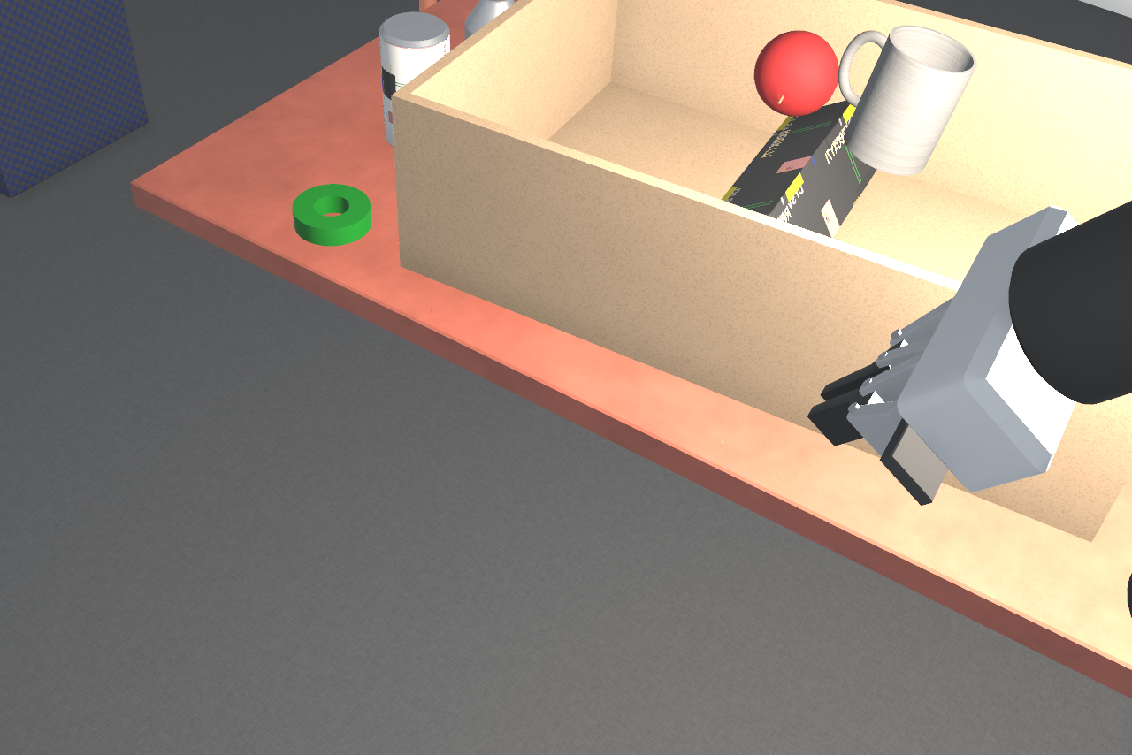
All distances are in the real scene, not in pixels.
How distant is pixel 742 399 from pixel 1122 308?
573mm

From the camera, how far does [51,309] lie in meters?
1.997

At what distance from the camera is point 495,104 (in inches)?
42.13

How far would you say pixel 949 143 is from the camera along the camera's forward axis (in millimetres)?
1147

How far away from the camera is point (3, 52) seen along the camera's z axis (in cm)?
207.4

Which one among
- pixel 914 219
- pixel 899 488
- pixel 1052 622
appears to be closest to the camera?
pixel 1052 622

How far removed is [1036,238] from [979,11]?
287.1cm

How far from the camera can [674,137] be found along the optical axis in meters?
1.219

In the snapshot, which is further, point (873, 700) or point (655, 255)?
point (873, 700)

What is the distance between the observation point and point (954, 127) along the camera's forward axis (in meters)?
1.135

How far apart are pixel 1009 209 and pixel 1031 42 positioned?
6.70 inches

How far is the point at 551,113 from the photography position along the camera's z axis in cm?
118.6

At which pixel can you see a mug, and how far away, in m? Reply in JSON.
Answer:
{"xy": [905, 96], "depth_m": 0.998}

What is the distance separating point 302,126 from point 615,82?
34.2 cm

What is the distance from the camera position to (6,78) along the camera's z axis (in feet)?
6.887

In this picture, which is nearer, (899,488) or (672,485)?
(899,488)

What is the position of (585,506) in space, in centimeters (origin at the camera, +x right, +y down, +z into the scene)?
(2.9, 19.0, 174.7)

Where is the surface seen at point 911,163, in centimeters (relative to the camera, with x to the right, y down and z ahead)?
(30.4, -18.8, 104.0)
